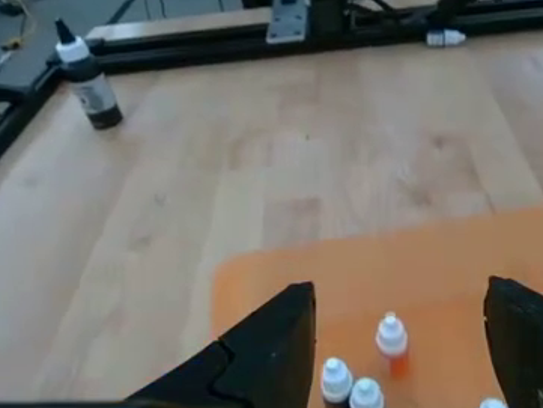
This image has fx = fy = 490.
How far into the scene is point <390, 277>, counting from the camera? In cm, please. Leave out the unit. 34.3
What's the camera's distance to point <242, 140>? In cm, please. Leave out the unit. 51.2
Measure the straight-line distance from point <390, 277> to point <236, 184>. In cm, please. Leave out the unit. 17.9
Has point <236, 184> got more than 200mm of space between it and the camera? yes
